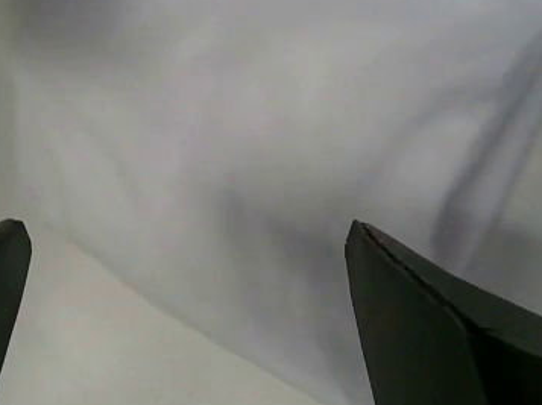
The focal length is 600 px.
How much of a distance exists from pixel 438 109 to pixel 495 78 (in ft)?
0.07

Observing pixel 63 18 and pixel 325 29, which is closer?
pixel 325 29

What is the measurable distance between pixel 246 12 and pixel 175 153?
3.06 inches

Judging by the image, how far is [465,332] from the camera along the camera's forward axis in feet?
0.28

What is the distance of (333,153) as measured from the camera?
249 millimetres

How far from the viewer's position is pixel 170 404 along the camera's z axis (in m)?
0.34

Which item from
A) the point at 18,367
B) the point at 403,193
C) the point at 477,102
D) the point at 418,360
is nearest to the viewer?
the point at 418,360

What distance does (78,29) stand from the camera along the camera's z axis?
29.8 cm

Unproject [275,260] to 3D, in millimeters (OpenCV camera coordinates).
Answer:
(1, 26, 276)

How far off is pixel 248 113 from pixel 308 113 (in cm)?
2.9

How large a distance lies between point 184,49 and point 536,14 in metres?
0.14

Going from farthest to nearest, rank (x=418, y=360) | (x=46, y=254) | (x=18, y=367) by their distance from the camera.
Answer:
(x=18, y=367), (x=46, y=254), (x=418, y=360)

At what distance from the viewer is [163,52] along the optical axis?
10.87 inches

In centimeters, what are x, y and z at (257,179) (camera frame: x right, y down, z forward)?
(-0.7, -1.1, 26.9)

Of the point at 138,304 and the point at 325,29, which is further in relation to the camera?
the point at 138,304

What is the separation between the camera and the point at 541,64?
20.5 centimetres

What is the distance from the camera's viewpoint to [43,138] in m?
0.33

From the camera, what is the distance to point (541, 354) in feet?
0.24

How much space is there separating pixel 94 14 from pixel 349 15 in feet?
0.45

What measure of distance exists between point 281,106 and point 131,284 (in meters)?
0.14

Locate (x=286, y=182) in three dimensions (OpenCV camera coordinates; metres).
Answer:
(0.006, -0.009, 0.263)

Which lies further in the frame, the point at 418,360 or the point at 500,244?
the point at 500,244

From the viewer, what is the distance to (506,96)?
21.3 centimetres
